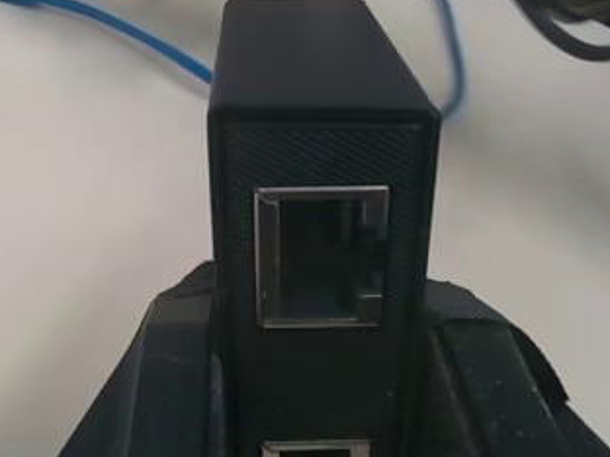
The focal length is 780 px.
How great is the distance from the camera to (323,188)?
7.2 centimetres

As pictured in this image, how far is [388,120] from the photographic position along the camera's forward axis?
0.233 ft

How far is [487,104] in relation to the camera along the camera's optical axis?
1.320 ft

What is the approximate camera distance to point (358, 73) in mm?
80

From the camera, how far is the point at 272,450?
80 millimetres

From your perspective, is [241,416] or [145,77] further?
[145,77]

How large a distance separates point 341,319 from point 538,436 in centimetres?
2.0

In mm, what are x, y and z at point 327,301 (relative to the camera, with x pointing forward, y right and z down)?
(74, 2, 7)

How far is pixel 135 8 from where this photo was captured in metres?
0.341

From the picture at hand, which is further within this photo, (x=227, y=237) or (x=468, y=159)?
(x=468, y=159)

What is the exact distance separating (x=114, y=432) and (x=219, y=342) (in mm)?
14

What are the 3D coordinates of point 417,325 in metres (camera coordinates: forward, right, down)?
(0.076, 0.011, 0.009)

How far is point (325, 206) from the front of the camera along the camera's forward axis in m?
0.073

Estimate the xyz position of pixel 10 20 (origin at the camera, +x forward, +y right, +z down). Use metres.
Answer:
(0.298, -0.117, -0.083)

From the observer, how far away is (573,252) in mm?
327

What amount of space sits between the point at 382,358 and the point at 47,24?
0.273 m

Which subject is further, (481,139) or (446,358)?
(481,139)

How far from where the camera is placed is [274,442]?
7.9 cm
